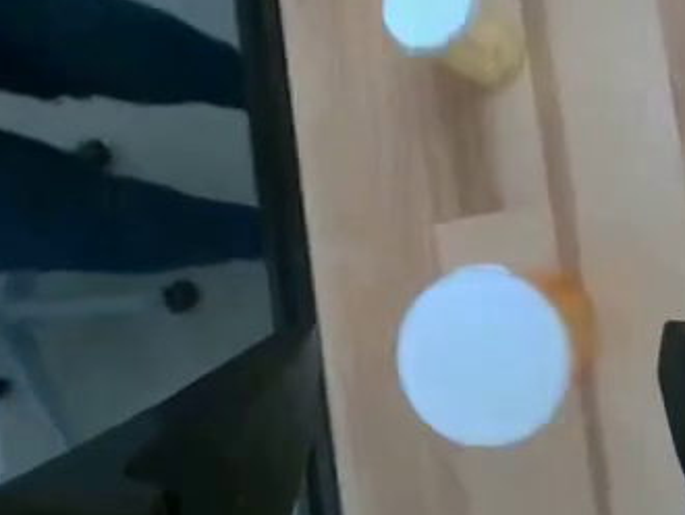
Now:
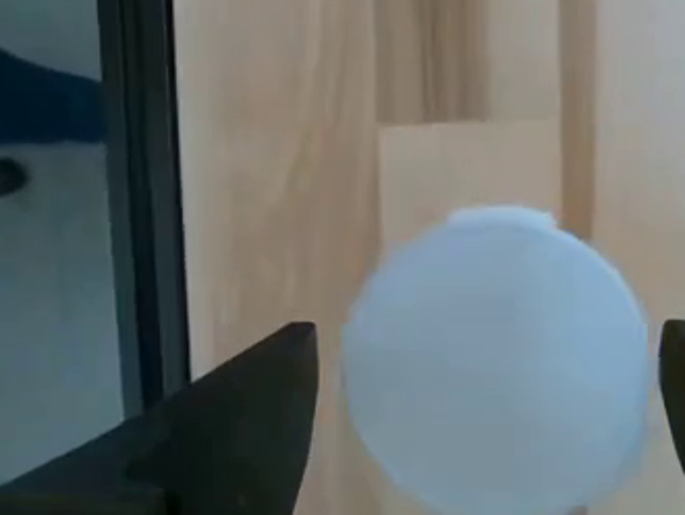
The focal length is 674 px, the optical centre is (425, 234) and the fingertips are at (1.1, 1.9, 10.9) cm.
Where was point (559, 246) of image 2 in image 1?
[505, 280]
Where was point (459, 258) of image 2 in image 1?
[455, 295]
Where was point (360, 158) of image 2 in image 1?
[425, 248]
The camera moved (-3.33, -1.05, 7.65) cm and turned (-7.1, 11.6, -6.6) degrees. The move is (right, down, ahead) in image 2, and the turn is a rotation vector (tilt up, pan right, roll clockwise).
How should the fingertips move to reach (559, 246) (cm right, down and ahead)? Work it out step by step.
In image 1: (505, 280)
Lens distortion: small
Corrected for the turn = (505, 280) rotated by (7.1, -11.6, 6.6) degrees = (367, 197)
Parallax in x = 367 - 559 = -192 px
Pixels from centre = 367 - 425 = -58 px
Depth = (focal length * move right - pixels from centre * move ahead) / parallax = (674 * (-3.33) - (-58) * 7.65) / (-192) = (-2244.42 - (-443.7)) / (-192) = -1800.72 / (-192) = 9.4 cm
Right of the camera = (x - centre x) * depth / focal length = (559 - 425) * 9.4 / 674 = 1.9 cm
Down from the camera = (y - centre y) * depth / focal length = (246 - 234) * 9.4 / 674 = 0.2 cm
From the fingertips = (right, down, depth) - fingertips = (1.9, 0.2, 9.4) - (1.1, 1.9, 10.9) = (0.8, -1.7, -1.5) cm
Between the fingers? no
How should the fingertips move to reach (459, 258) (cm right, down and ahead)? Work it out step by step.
In image 1: (455, 295)
Lens distortion: small
Corrected for the turn = (455, 295) rotated by (7.1, -11.6, 6.6) degrees = (315, 207)
Parallax in x = 315 - 459 = -144 px
Pixels from centre = 315 - 425 = -110 px
Depth = (focal length * move right - pixels from centre * move ahead) / parallax = (674 * (-3.33) - (-110) * 7.65) / (-144) = (-2244.42 - (-841.5)) / (-144) = -1402.92 / (-144) = 9.7 cm
Right of the camera = (x - centre x) * depth / focal length = (459 - 425) * 9.7 / 674 = 0.5 cm
Down from the camera = (y - centre y) * depth / focal length = (258 - 234) * 9.7 / 674 = 0.3 cm
From the fingertips = (right, down, depth) - fingertips = (0.5, 0.3, 9.7) - (1.1, 1.9, 10.9) = (-0.6, -1.6, -1.2) cm
Between the fingers? no
